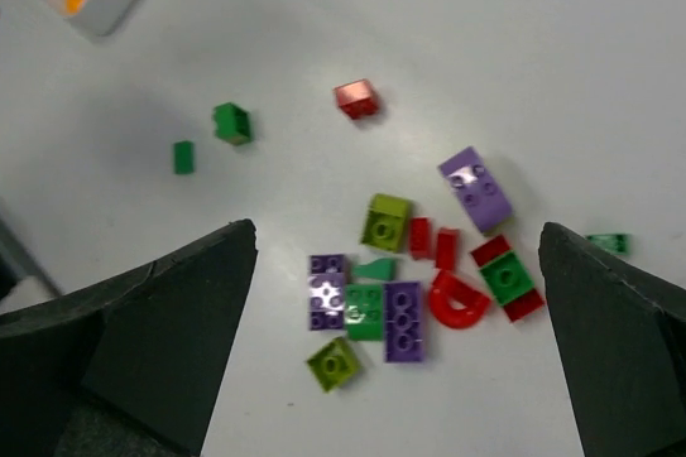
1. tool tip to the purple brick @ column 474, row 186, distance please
0.227 m
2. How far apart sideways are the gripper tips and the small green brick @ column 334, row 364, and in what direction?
Left 0.060 m
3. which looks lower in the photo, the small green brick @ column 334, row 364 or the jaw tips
The small green brick @ column 334, row 364
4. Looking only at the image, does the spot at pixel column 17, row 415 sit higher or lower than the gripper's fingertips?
Lower
